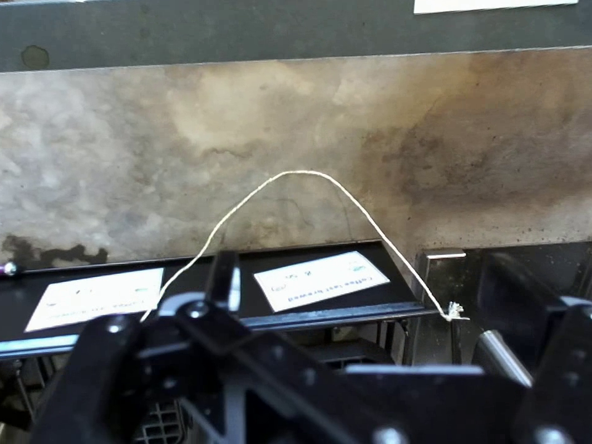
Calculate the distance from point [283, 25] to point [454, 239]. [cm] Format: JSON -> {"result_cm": 24.1}
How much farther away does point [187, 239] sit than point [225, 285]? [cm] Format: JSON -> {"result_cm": 27.3}
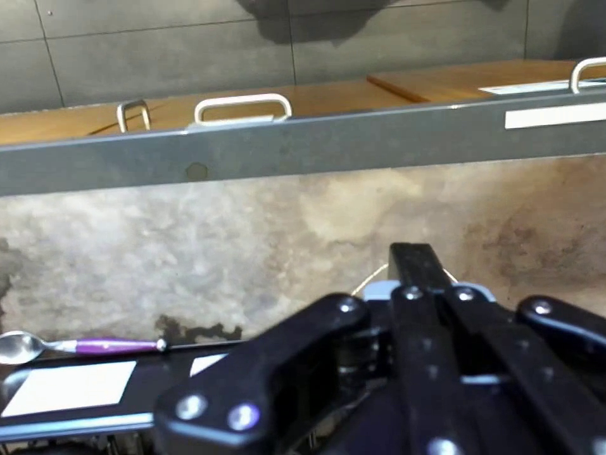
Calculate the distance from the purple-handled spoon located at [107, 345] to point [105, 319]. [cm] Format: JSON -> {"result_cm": 2.6}
